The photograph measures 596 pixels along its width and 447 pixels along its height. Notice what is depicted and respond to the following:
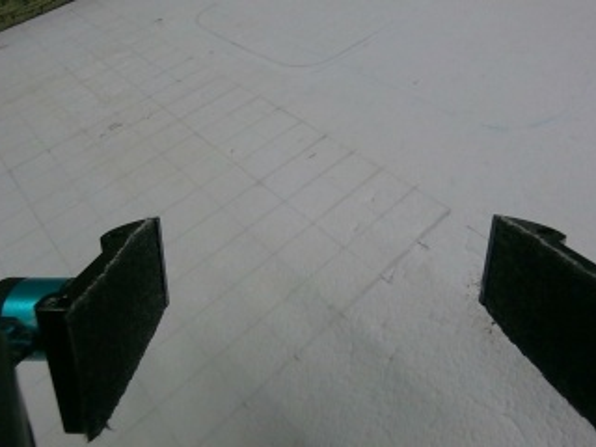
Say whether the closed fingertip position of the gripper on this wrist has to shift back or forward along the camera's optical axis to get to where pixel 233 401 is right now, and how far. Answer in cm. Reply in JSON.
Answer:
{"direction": "forward", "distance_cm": 2.4}

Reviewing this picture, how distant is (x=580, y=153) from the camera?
19.8 cm

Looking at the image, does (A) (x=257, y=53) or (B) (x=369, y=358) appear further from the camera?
(A) (x=257, y=53)

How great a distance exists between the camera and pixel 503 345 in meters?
0.142

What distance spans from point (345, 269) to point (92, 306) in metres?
0.114

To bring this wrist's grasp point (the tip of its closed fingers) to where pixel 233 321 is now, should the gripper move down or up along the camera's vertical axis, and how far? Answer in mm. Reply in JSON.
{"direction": "down", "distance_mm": 32}

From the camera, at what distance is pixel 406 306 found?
0.154 m

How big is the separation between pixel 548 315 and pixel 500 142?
0.148m

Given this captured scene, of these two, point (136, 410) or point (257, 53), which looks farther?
point (257, 53)

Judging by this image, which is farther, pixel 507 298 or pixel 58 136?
pixel 58 136

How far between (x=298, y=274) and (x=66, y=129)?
18.5 cm

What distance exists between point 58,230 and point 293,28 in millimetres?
219

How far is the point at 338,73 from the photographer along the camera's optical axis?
0.260 meters

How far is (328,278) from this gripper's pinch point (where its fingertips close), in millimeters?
55

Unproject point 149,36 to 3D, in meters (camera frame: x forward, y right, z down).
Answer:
(0.319, -0.119, -0.151)

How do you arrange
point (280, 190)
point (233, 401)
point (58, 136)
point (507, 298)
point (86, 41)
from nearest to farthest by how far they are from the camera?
point (507, 298)
point (233, 401)
point (280, 190)
point (58, 136)
point (86, 41)

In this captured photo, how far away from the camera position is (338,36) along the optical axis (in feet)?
0.957

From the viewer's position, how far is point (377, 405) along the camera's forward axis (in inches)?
5.24

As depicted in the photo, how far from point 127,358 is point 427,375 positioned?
10.0 cm

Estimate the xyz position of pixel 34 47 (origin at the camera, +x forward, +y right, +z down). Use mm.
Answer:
(326, -220, -147)

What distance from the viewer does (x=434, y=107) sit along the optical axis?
0.754 feet

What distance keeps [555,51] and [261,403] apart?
0.268 metres

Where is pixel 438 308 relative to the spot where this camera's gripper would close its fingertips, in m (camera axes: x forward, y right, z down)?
(0.041, 0.048, 0.025)

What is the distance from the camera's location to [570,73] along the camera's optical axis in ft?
0.785

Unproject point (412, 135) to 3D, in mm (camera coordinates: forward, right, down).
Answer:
(216, 60, -47)

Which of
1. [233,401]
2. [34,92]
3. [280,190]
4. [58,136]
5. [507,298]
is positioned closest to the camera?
[507,298]

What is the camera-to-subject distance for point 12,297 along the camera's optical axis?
0.227ft
